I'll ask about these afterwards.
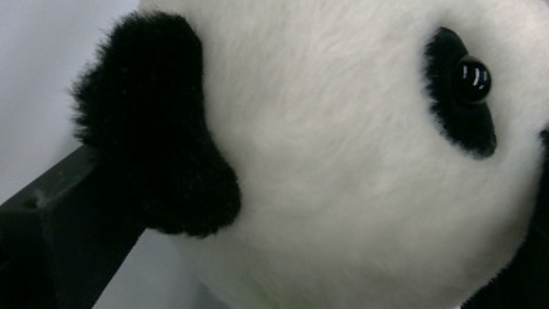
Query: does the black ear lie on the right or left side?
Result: left
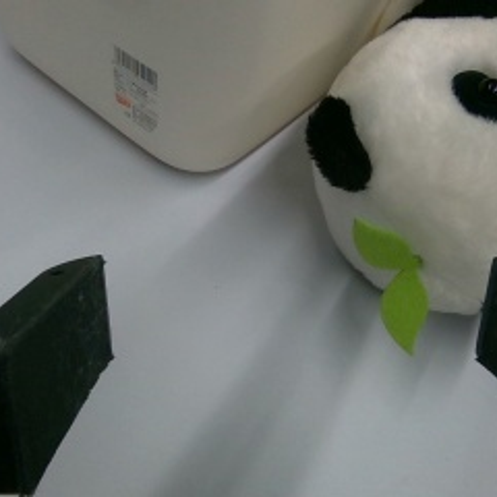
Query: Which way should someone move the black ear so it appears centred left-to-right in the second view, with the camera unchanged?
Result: left
